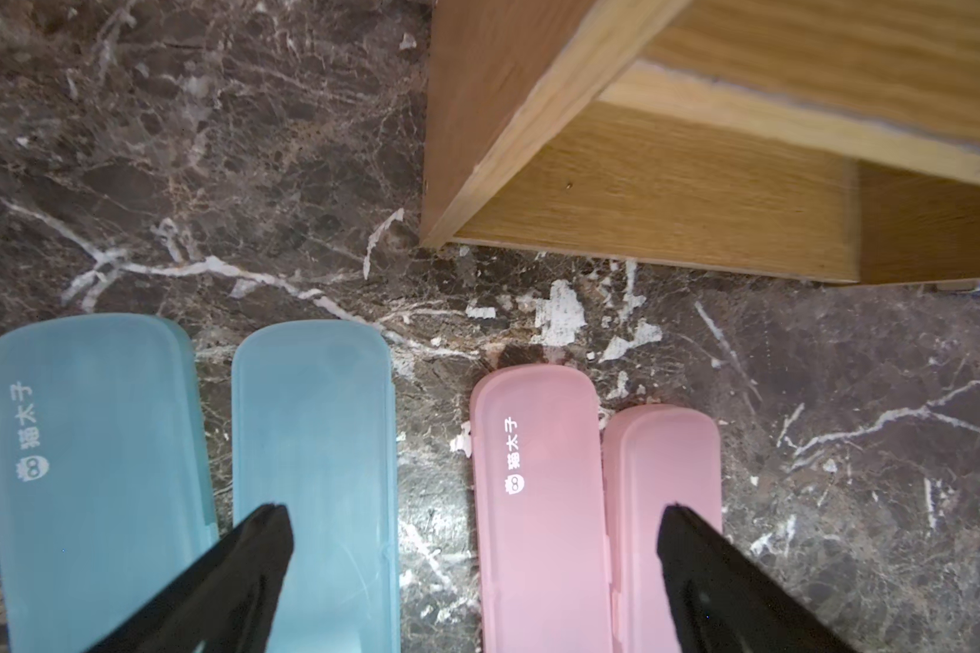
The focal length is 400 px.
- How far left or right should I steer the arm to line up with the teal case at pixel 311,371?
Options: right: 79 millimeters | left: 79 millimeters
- left: 79 millimeters
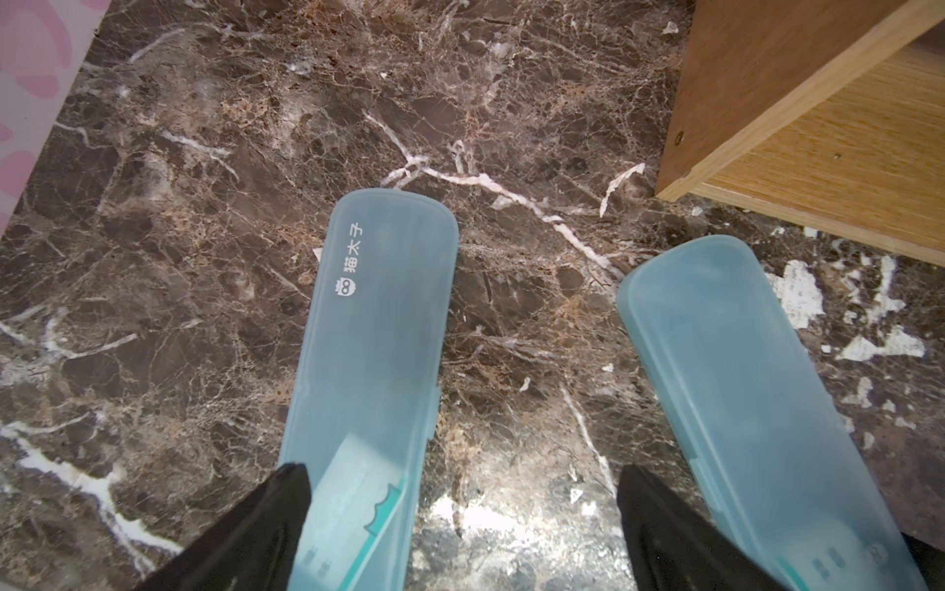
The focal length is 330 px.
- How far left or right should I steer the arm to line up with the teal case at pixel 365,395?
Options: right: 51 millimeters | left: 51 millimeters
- left: 51 millimeters
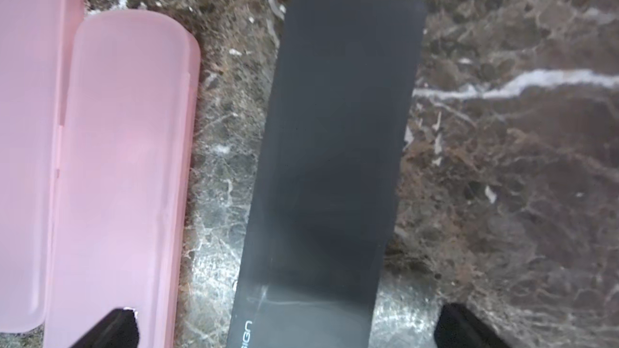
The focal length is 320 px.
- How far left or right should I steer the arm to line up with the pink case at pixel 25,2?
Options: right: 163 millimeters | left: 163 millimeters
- left: 163 millimeters
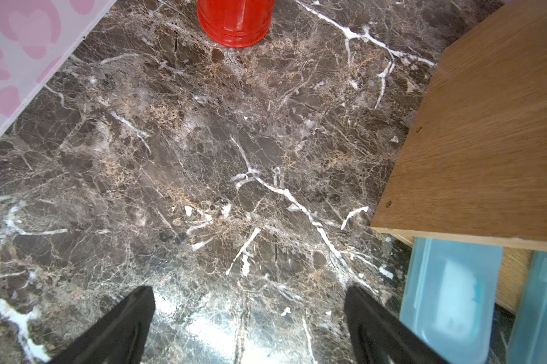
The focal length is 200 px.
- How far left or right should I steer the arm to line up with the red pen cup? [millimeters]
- Left: 13 millimeters
